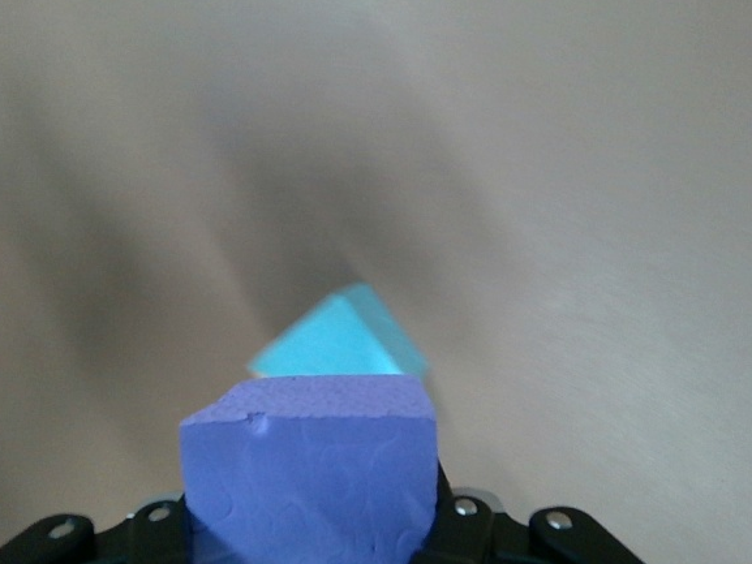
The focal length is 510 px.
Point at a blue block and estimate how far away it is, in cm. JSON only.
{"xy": [349, 335], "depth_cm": 24.1}
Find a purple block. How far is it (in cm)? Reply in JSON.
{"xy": [312, 472], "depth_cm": 10.6}
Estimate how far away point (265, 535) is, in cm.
10.7
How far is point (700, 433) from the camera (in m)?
0.26
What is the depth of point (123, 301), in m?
0.33
